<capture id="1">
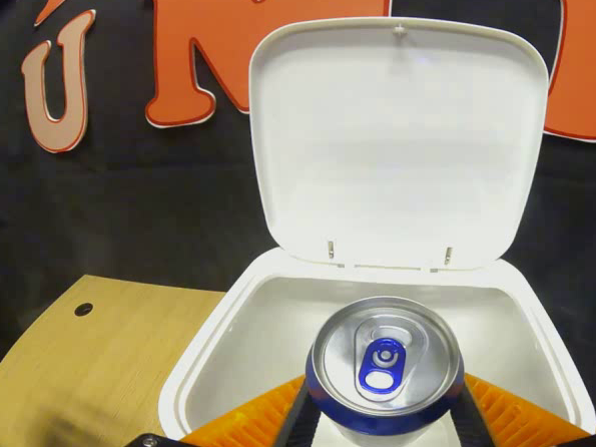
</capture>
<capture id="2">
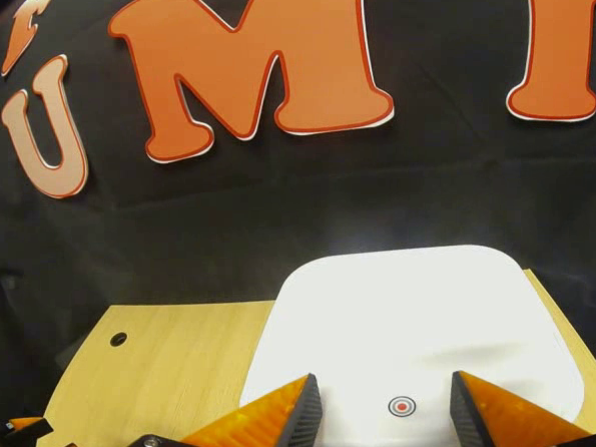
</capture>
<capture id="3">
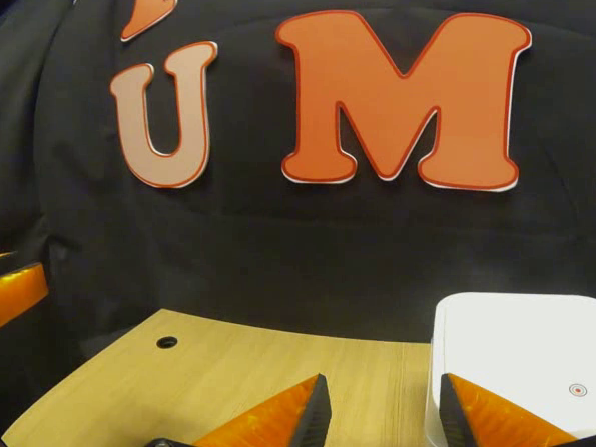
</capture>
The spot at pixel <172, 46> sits 44.0 cm from the camera.
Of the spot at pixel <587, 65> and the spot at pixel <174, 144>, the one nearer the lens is the spot at pixel <587, 65>.
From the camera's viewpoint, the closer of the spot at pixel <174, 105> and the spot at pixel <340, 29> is the spot at pixel <340, 29>.
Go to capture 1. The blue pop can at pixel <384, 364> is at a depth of 10.1 cm.
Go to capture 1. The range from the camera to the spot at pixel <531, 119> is 14.4 cm.
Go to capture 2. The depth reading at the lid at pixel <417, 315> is 20.7 cm.
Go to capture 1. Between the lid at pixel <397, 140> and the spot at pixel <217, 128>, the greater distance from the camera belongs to the spot at pixel <217, 128>.
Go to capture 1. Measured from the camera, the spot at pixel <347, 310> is 11.8 cm away.
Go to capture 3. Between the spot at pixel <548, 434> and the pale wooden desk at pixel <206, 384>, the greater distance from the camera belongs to the pale wooden desk at pixel <206, 384>.
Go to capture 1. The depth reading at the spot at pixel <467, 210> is 18.9 cm.
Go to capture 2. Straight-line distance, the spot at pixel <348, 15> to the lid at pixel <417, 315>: 34.1 cm.
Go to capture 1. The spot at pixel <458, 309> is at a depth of 21.7 cm.
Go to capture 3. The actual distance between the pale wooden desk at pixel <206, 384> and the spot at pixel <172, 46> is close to 68.4 cm.
